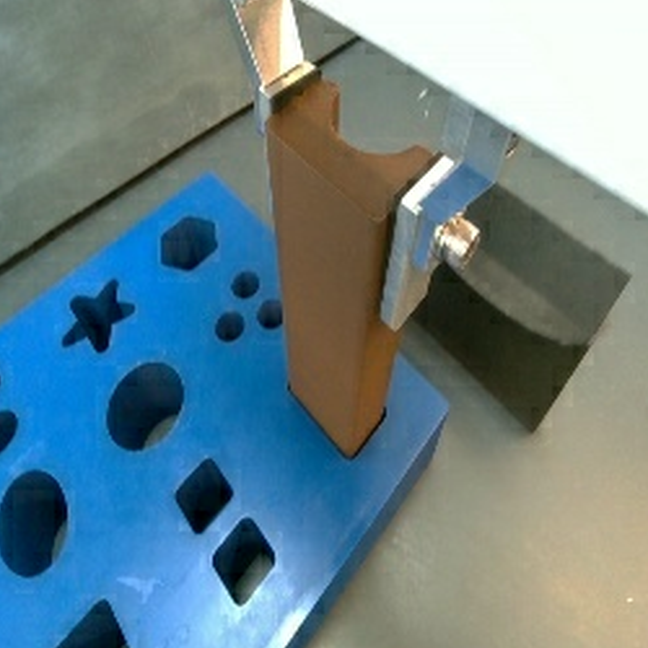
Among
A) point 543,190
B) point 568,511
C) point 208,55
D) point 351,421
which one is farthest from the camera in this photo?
point 208,55

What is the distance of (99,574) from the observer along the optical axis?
18.5cm

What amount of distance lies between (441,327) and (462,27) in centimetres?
23.0

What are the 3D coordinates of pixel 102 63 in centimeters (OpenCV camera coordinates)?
(-20.5, -18.1, 36.8)

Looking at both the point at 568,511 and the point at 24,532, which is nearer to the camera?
the point at 24,532

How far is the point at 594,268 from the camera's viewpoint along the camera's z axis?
286mm

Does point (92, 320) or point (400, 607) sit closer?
point (400, 607)

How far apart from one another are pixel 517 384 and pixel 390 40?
218mm

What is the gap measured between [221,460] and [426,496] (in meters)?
0.125

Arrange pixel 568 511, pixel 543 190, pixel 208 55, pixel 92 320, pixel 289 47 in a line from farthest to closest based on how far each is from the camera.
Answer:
pixel 208 55, pixel 543 190, pixel 92 320, pixel 568 511, pixel 289 47

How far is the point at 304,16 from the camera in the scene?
0.460 m

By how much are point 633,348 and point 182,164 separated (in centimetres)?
40.5

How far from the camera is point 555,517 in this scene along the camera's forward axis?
242 millimetres

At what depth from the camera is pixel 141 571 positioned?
0.610 ft

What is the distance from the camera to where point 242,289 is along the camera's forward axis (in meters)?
0.278

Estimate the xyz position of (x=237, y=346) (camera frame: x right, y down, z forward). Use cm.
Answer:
(-5.2, 1.0, 24.4)

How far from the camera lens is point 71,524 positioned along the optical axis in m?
0.196

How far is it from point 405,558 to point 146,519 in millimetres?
142

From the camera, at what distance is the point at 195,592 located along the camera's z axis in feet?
0.595

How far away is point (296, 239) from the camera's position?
0.147 meters

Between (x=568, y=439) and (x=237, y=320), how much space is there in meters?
0.223

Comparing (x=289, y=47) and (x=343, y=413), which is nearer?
(x=289, y=47)

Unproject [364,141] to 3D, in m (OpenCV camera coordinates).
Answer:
(0.041, -0.140, 0.416)
